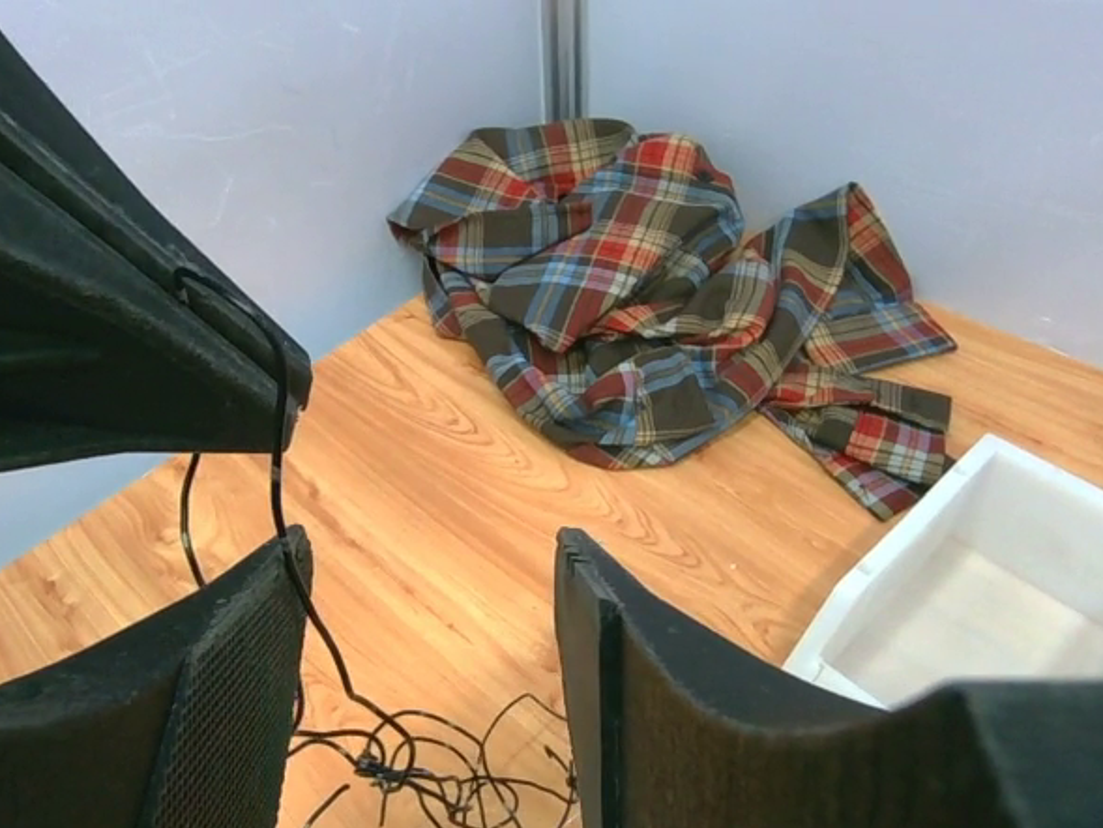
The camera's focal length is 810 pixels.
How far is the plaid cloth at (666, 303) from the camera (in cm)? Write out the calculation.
Real span ≈ 40.0 cm
Opposite edges: (426, 260), (936, 353)
Apparent span = sqrt((936 - 426)^2 + (353 - 260)^2) = 518 px
Depth = focal length * real span / apparent span = 810 * 40.0 / 518 = 62.5 cm
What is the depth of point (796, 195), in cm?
66.1
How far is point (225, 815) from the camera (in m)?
0.092
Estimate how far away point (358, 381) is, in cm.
64.2
